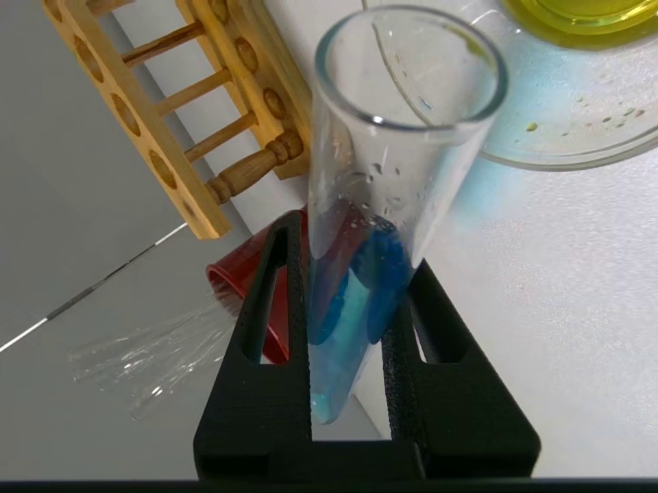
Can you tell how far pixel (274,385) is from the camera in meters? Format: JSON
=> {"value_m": 0.078}
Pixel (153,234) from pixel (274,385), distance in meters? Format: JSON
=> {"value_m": 0.367}
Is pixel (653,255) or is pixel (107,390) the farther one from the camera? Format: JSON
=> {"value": "pixel (107,390)"}
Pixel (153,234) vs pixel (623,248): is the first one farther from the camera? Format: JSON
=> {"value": true}
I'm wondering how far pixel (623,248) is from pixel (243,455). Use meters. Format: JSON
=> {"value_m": 0.154}
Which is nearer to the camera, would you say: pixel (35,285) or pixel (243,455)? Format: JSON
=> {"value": "pixel (243,455)"}
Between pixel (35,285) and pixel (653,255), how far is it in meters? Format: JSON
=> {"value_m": 0.412}
